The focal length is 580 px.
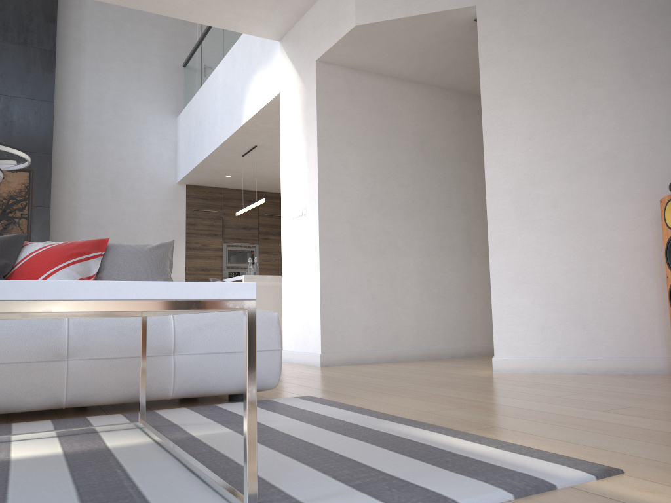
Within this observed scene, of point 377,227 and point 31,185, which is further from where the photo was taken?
point 31,185

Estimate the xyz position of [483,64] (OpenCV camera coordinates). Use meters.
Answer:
(1.01, -1.27, 3.95)

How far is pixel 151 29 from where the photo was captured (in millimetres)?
9076

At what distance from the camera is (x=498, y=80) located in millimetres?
3915

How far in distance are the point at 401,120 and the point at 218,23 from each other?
1.84 meters

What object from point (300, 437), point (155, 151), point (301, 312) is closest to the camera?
point (300, 437)

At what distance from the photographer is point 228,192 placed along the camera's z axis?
30.8 ft

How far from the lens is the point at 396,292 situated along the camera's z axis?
495cm

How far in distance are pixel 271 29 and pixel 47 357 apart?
394cm

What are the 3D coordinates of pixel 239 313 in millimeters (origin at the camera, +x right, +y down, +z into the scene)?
(-439, 283, 2656)

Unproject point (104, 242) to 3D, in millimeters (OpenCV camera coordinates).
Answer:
(-1248, -51, 3140)

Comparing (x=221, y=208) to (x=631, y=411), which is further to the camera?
(x=221, y=208)

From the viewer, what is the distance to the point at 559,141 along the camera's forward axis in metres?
3.76

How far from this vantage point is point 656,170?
358 centimetres

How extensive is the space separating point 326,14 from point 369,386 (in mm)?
3045

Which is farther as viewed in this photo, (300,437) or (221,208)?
(221,208)

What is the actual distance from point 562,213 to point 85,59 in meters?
7.51

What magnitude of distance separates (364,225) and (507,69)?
1.67 m

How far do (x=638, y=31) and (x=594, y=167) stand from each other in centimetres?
91

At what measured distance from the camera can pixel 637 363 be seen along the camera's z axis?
3.49m

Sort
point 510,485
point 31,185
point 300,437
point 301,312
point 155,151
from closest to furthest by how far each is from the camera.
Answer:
point 510,485 < point 300,437 < point 301,312 < point 31,185 < point 155,151

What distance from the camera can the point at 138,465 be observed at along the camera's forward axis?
4.84 ft

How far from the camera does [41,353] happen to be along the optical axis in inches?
87.5
